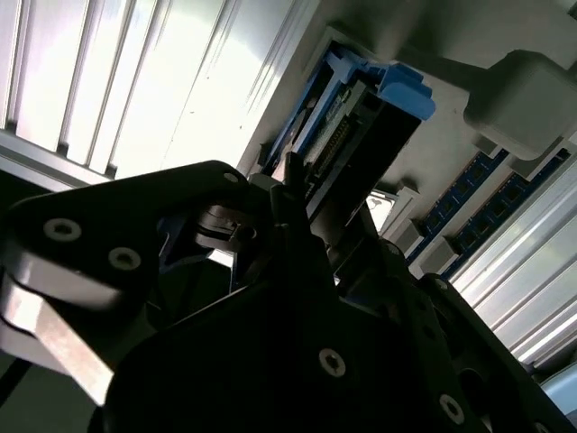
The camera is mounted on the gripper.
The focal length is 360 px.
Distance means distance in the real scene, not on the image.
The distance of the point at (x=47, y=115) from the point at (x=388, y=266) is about 28.3 centimetres.
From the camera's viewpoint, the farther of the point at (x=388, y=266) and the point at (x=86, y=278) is the point at (x=388, y=266).
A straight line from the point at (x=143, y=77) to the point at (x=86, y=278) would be 23.2 centimetres long.
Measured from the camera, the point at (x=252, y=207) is 11.6 centimetres away.
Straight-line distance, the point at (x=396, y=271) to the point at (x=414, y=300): 1.7 centimetres.
